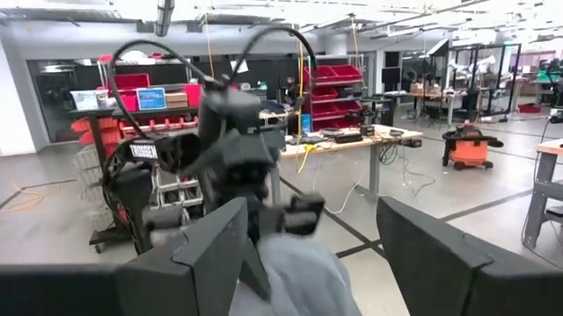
Of the point at (x=428, y=41) and the point at (x=108, y=243), nearest the camera position is the point at (x=108, y=243).
Along the camera's viewing axis, the point at (x=548, y=203) is 2.19 metres out.
Measured from the camera, the point at (x=220, y=31) is 5.34 metres away.
A straight line from the point at (x=548, y=203) to the point at (x=468, y=158) would be 1.60 metres long.
From the lens, the point at (x=468, y=158) is about 3.71 metres away.
Along the camera's viewing axis, the point at (x=106, y=219) is 2.63 metres out.
From the lens, the point at (x=387, y=161) is about 4.23 metres away.
